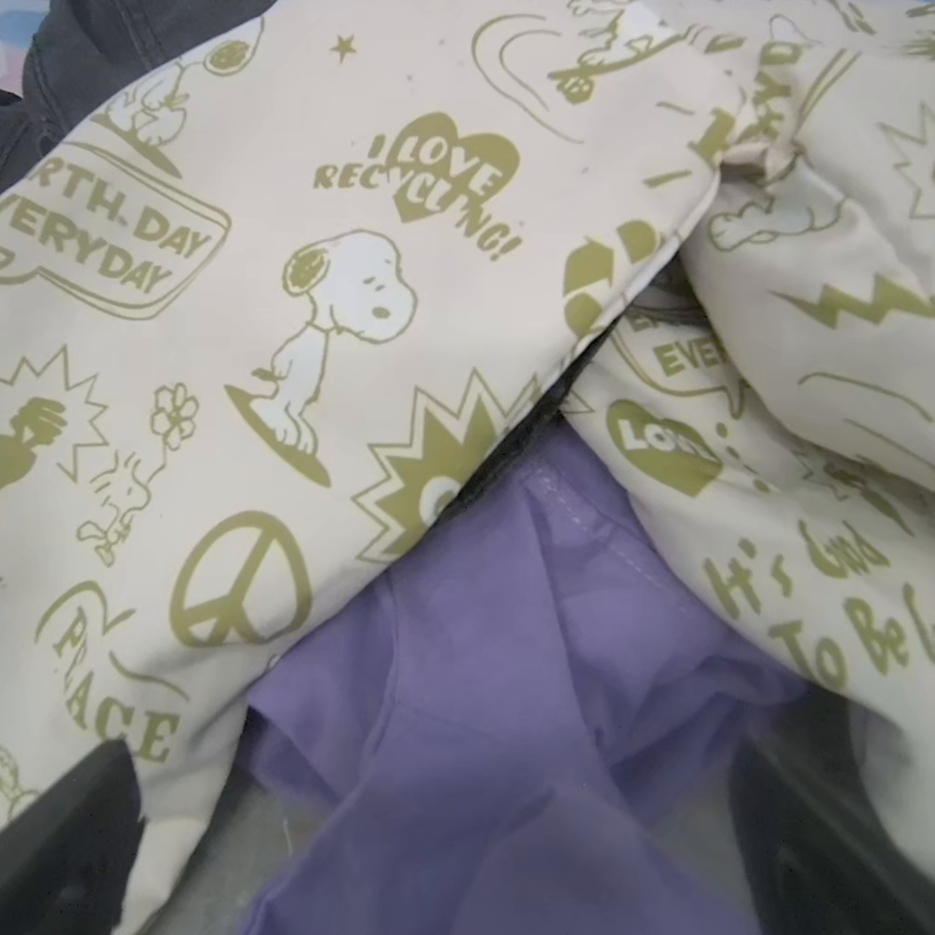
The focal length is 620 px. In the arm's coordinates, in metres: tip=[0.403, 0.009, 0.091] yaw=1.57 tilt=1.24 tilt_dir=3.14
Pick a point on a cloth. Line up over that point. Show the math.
Cloth: pixel (524, 691)
Going straight down, the gripper lands at: (430, 828)
Offset right in the image ≈ 0.020 m
Offset up in the image ≈ 0.023 m
Image right, in the arm's axes = (cos(yaw), sin(yaw)) = (cos(1.57), sin(1.57)) = (0.001, 1.000)
Image up, in the arm's axes = (-sin(yaw), cos(yaw)) = (-1.000, 0.001)
Move = offset right × image right + offset up × image up = 0.020 × (0.001, 1.000) + 0.023 × (-1.000, 0.001) = (-0.023, 0.020) m
Goal = tip + move = (0.403, 0.009) + (-0.023, 0.020) = (0.380, 0.029) m
Length of the move = √((-0.023)² + 0.020²) = 0.030 m
Lined up to begin with (within 0.02 m)? 0.030 ≥ 0.02, so no
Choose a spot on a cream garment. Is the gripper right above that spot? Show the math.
Cream garment: pixel (182, 389)
Going straight down, the gripper lands at: (430, 828)
Offset right in the image ≈ -0.060 m
Offset up in the image ≈ 0.083 m
Image right, in the arm's axes = (cos(yaw), sin(yaw)) = (cos(1.57), sin(1.57)) = (0.001, 1.000)
Image up, in the arm's axes = (-sin(yaw), cos(yaw)) = (-1.000, 0.001)
Move = offset right × image right + offset up × image up = -0.060 × (0.001, 1.000) + 0.083 × (-1.000, 0.001) = (-0.083, -0.060) m
Goal = tip + move = (0.403, 0.009) + (-0.083, -0.060) = (0.320, -0.051) m
Length of the move = √((-0.083)² + (-0.060)²) = 0.102 m
Lined up (within 0.02 m)? 0.102 ≥ 0.02, so no
